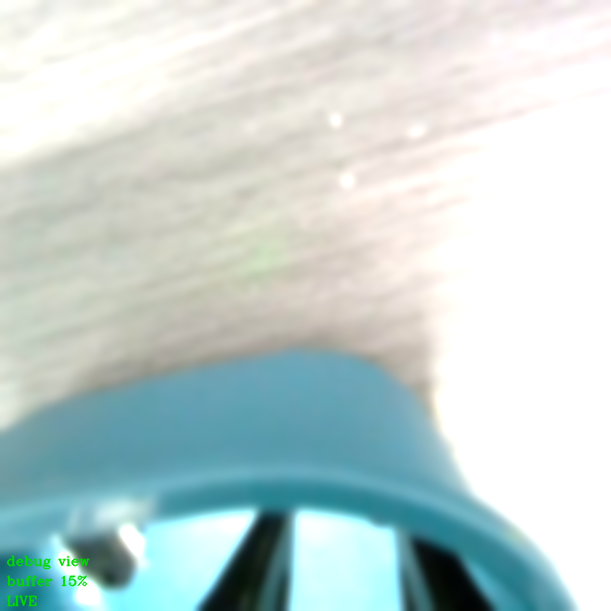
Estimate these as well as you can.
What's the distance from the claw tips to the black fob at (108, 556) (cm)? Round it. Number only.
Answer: 9
